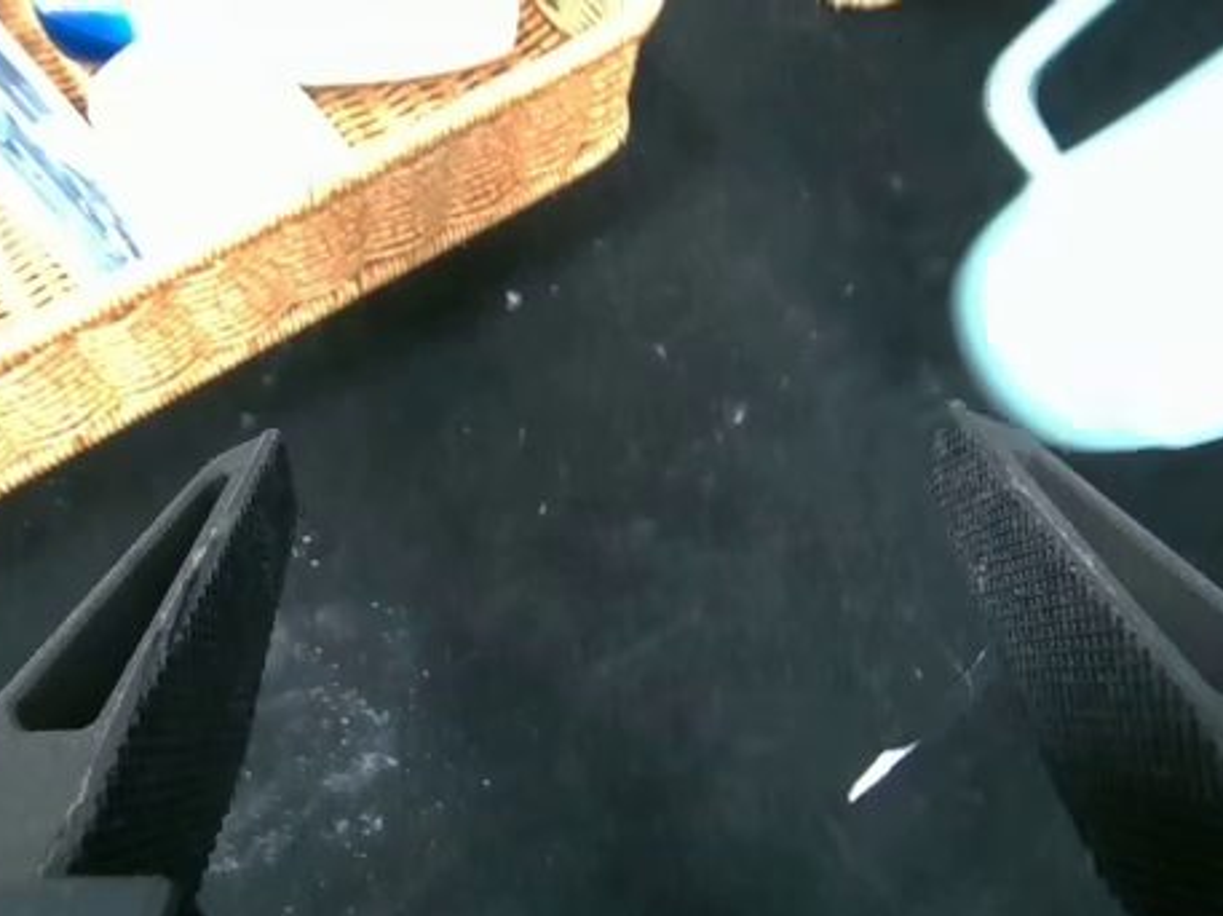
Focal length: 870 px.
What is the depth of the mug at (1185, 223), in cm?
18.4
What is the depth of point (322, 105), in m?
0.322
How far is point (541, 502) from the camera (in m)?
0.291
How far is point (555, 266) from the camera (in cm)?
31.8
